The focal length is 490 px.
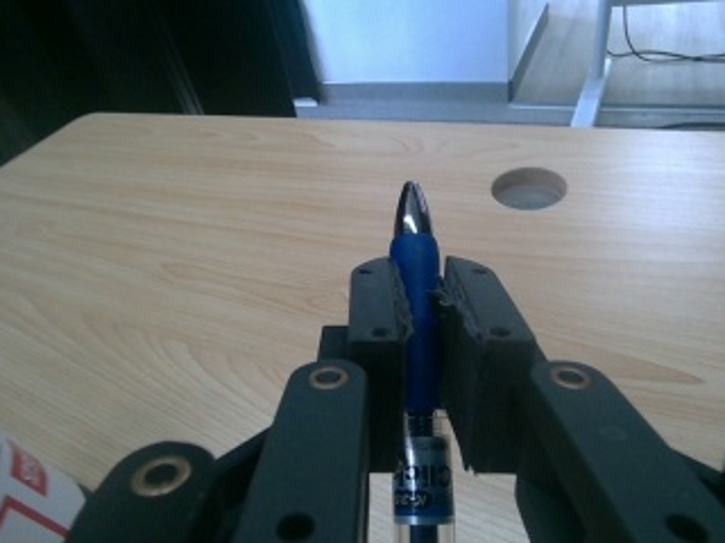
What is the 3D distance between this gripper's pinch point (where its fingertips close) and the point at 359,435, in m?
0.055

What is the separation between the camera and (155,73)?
1.477m

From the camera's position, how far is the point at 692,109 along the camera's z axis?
1419mm

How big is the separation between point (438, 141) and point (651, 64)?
1660 millimetres

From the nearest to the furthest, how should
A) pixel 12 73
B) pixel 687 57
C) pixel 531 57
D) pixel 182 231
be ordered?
pixel 182 231
pixel 12 73
pixel 687 57
pixel 531 57

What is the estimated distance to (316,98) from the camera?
6.386 feet

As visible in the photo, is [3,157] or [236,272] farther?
[3,157]

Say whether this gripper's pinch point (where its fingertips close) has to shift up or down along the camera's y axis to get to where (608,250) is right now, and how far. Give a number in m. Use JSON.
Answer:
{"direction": "up", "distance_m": 0.021}

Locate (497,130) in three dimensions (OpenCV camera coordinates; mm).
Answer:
(109, -114, 393)

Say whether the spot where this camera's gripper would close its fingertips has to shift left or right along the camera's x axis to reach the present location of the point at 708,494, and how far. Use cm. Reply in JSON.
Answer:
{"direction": "right", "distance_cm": 2.4}

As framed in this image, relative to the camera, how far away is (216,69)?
4.811 ft

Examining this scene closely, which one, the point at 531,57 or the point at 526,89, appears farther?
the point at 531,57

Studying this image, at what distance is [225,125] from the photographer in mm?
508

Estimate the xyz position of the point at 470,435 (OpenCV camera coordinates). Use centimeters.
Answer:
(1.7, 2.6, 7.8)

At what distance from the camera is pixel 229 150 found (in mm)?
461

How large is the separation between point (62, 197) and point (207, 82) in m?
1.162

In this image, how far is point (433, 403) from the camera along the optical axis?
91 millimetres

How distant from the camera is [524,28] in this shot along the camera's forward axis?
69.40 inches

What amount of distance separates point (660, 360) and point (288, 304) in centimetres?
19.6

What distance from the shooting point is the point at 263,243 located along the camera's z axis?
1.131ft

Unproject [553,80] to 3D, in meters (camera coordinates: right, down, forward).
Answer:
(0.686, -0.685, 1.733)

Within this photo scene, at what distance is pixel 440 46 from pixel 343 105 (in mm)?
449

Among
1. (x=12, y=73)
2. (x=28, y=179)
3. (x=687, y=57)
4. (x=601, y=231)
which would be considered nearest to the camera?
(x=601, y=231)

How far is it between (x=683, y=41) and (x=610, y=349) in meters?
1.976

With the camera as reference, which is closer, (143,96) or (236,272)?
(236,272)

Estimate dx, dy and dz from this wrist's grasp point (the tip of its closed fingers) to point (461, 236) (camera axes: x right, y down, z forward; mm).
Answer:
(50, -30, 195)

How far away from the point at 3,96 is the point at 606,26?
1655 millimetres
